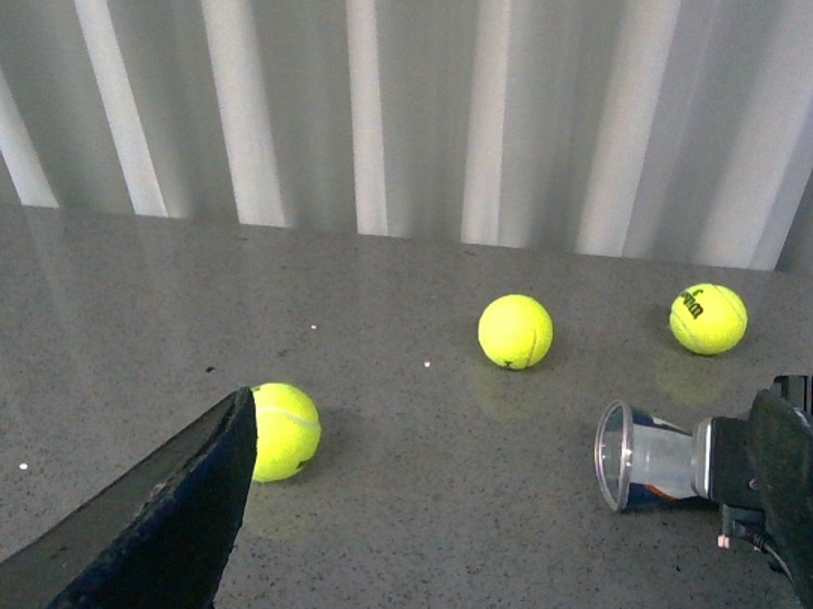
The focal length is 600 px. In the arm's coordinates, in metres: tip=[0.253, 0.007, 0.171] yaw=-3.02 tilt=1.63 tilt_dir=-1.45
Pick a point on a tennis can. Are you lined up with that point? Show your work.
Tennis can: pixel (646, 457)
Spot straight below the gripper: below the picture
Error right in the picture ≈ 0.129 m
Error up in the picture ≈ 0.215 m
Picture right, in the arm's axes = (cos(yaw), sin(yaw)) = (cos(-3.02), sin(-3.02)) = (-0.993, -0.121)
Picture up, in the arm's axes = (-sin(yaw), cos(yaw)) = (0.121, -0.993)
Move = error right × picture right + error up × picture up = 0.129 × (-0.993, -0.121) + 0.215 × (0.121, -0.993) = (-0.102, -0.229) m
New position = tip + move = (0.253, 0.007) + (-0.102, -0.229) = (0.151, -0.222) m
Distance to move = √((-0.102)² + (-0.229)²) = 0.251 m
Lined up (within 0.02 m)? 0.251 ≥ 0.02, so no
